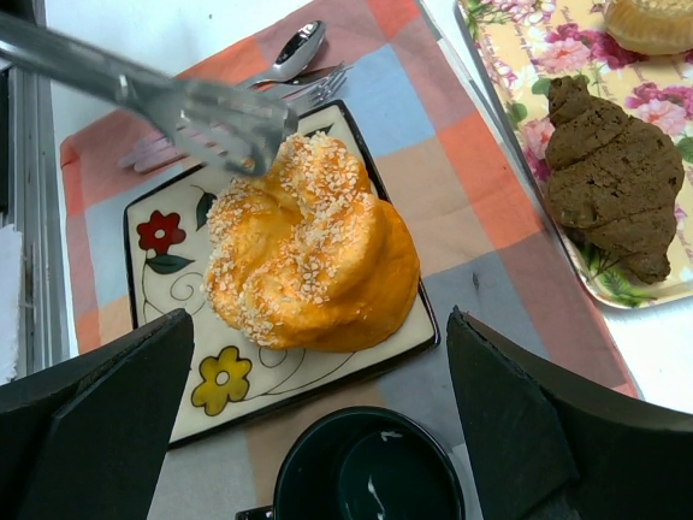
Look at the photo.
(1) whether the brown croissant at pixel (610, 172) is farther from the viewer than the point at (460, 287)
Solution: No
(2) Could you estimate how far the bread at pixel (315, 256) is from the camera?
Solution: Roughly 0.235 m
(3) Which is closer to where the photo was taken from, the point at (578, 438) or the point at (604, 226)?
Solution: The point at (578, 438)
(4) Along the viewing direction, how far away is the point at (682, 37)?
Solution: Roughly 0.293 m
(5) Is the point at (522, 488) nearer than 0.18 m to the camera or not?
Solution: Yes
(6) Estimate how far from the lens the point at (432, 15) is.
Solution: Roughly 0.395 m
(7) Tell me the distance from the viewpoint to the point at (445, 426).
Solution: Roughly 0.279 m
